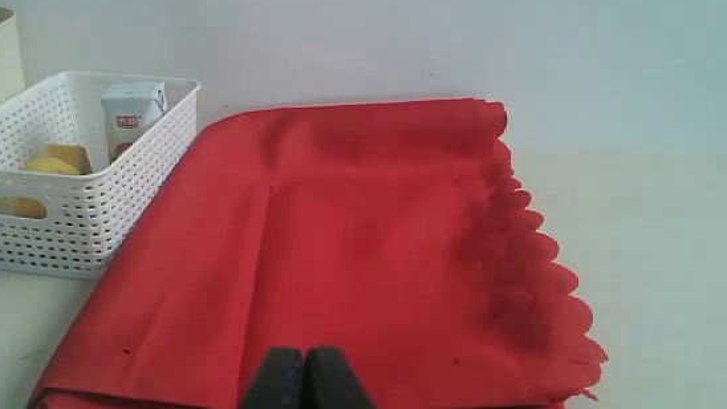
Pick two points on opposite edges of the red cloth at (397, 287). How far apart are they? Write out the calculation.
True size: about 30.9 cm
Edges: (119, 254), (590, 311)
Apparent size = sqrt((590 - 119)^2 + (311 - 254)^2) = 474 px
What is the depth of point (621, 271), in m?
0.491
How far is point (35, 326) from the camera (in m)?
0.438
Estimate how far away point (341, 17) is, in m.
0.624
